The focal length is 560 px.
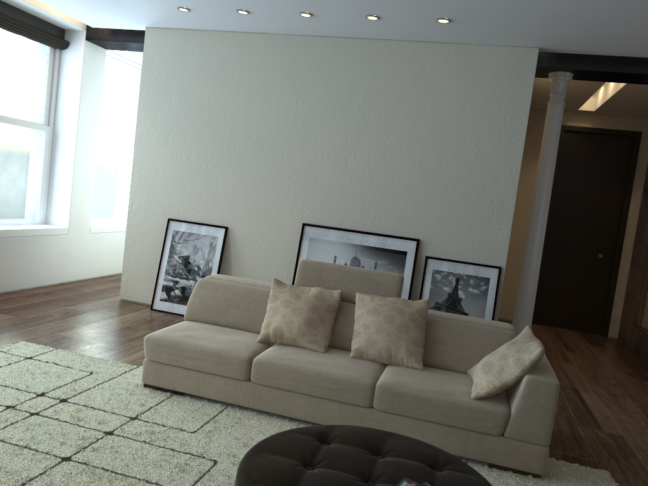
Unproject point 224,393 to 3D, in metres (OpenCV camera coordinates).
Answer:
(-0.64, 0.96, 3.58)

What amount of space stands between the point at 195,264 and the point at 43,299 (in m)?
1.61

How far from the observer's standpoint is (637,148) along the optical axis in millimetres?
7497

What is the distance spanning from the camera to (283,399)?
137 inches

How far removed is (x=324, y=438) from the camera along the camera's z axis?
2542 mm

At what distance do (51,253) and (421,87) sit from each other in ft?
15.0

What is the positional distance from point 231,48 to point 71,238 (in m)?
3.05

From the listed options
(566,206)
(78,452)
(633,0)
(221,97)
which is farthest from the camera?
(566,206)

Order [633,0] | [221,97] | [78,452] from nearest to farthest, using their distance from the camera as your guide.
[78,452], [633,0], [221,97]

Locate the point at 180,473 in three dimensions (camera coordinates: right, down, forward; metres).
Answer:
(-0.69, 1.11, 2.71)

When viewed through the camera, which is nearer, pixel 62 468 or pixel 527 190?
pixel 62 468

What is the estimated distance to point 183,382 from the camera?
3650mm

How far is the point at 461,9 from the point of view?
4348mm

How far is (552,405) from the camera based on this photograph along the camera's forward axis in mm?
3076

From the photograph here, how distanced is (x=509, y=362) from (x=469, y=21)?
2.86 meters

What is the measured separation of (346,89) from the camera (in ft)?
18.1

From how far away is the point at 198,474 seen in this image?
2.72 metres

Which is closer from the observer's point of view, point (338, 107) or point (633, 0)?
point (633, 0)

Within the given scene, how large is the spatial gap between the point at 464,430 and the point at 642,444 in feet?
5.25

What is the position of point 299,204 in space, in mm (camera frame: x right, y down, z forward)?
(-247, -395, 5692)

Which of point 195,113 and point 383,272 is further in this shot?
point 195,113

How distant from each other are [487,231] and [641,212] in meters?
3.49

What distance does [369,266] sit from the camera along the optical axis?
546cm
